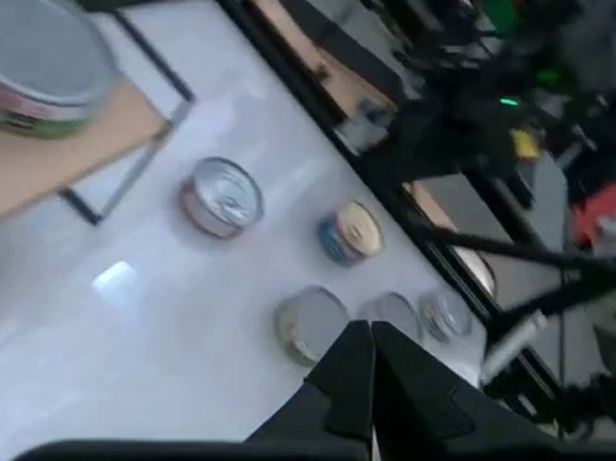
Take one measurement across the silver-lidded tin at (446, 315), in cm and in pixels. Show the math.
Real size ≈ 7.5 cm
Opposite edges: (438, 291), (454, 338)
Size in pixels = sqrt((454 - 438)^2 + (338 - 291)^2) = 50 px
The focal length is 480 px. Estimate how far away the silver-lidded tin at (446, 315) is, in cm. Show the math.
Distance = focal length * real size / size in pixels = 480 * 7.5 / 50 = 72.0 cm
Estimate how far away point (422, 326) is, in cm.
72.4
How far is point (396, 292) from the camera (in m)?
0.65
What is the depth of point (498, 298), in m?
0.99
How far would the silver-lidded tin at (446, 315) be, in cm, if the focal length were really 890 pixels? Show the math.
Distance = focal length * real size / size in pixels = 890 * 7.5 / 50 = 133.5 cm
